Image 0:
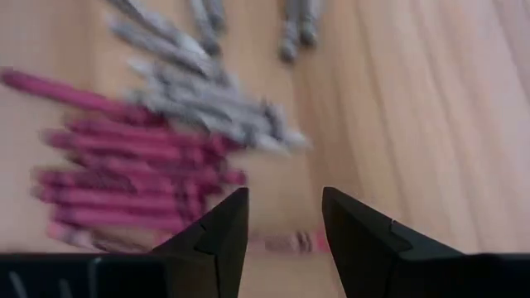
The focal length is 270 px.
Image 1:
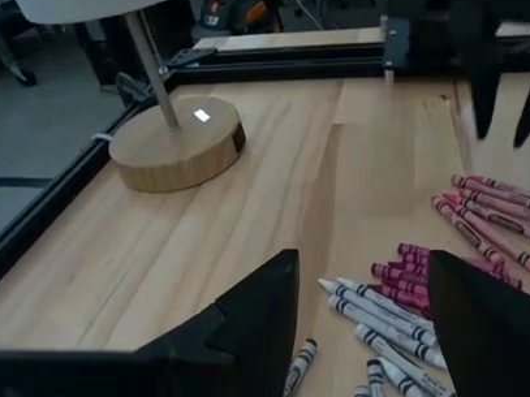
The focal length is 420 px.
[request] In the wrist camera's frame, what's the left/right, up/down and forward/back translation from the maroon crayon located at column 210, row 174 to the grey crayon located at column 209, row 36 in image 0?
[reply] 0.4 centimeters left, 7.7 centimeters up, 1.5 centimeters forward
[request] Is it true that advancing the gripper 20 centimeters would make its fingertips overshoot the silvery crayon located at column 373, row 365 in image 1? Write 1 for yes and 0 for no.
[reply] 1
